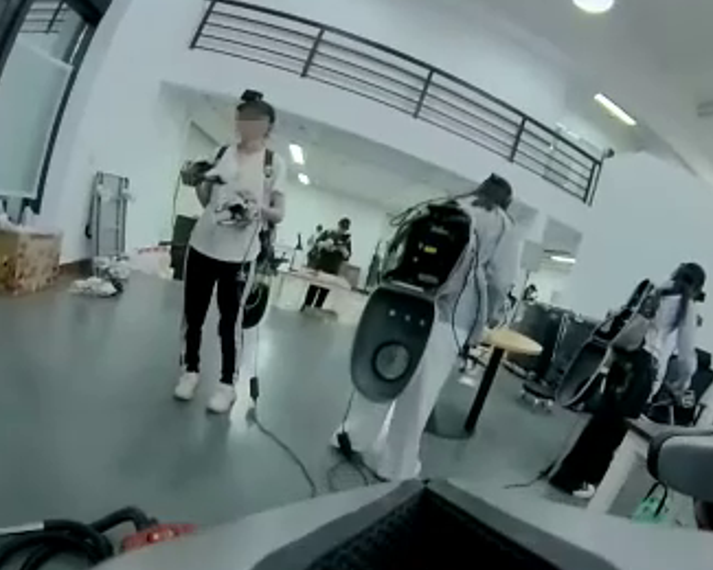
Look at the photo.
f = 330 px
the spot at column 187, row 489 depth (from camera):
1.09 m
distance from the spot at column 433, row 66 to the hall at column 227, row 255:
3.97 m
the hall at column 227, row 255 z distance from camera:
1.64 m
